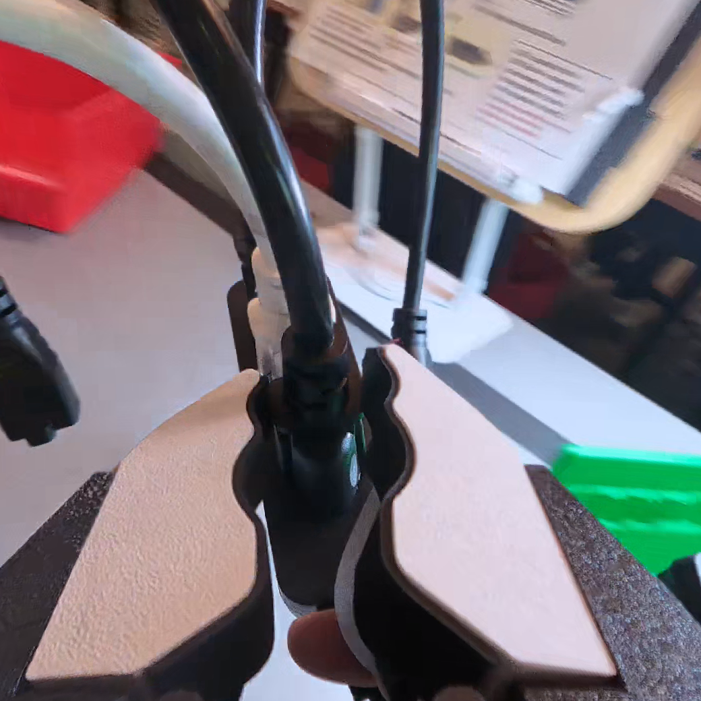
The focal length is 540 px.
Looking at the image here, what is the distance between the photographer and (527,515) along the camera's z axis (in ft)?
0.266

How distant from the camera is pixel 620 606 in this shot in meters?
0.068

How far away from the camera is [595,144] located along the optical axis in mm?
406

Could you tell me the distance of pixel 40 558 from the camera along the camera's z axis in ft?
0.237

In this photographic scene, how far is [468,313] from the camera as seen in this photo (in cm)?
57.9

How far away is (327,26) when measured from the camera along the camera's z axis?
20.08 inches

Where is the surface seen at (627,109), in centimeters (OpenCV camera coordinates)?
(19.0, -16.2, 39.8)

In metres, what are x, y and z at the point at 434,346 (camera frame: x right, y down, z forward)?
(0.076, 0.001, 0.508)

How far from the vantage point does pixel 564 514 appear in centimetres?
8.2

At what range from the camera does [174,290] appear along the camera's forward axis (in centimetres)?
47.0

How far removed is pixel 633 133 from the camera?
396mm
